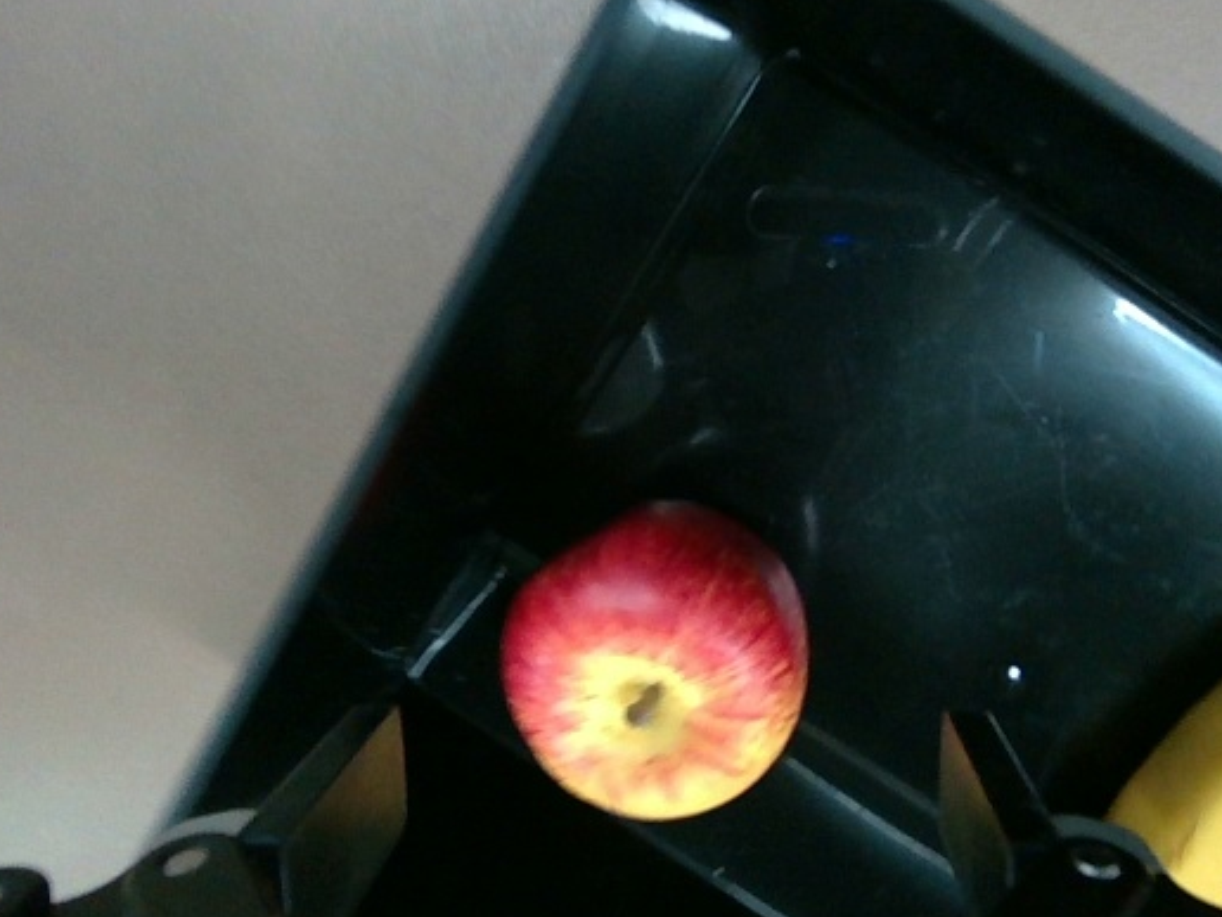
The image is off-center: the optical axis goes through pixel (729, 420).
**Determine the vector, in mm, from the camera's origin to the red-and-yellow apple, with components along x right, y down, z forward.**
[-17, 54, 203]

